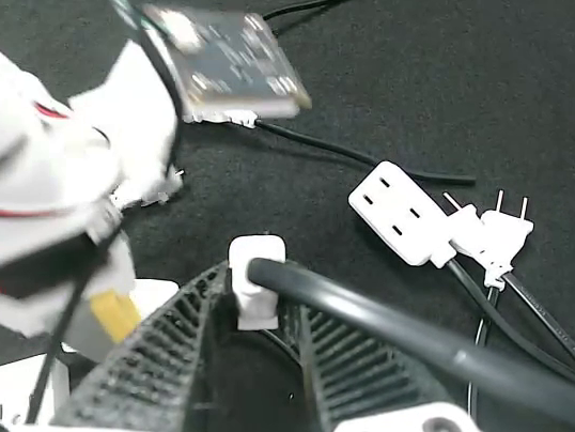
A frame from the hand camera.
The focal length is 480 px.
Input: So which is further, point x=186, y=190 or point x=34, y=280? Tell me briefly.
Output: Point x=186, y=190 is the farther one.
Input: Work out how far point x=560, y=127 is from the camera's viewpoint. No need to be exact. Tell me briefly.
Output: Roughly 29 centimeters.
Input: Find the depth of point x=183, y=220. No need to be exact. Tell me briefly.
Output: Around 26 centimeters.
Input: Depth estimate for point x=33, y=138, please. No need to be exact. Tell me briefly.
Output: That's 13 centimeters.
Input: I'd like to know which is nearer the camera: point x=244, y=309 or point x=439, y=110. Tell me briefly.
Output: Point x=244, y=309 is closer to the camera.
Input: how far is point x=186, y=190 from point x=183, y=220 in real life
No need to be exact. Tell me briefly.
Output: The distance is about 2 centimeters.
